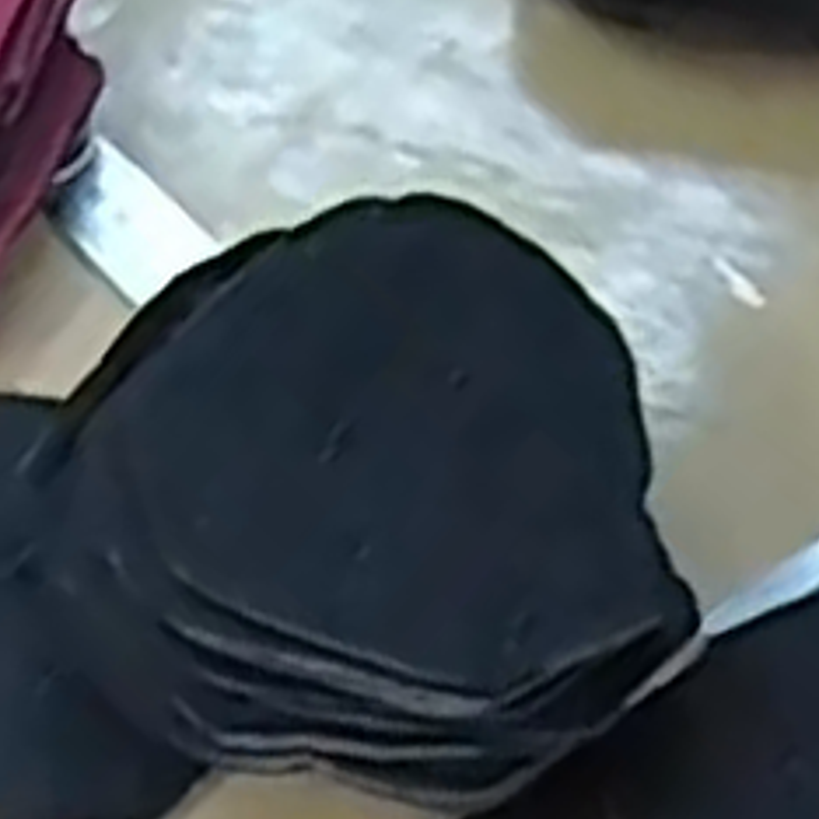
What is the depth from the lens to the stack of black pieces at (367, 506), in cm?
42.4
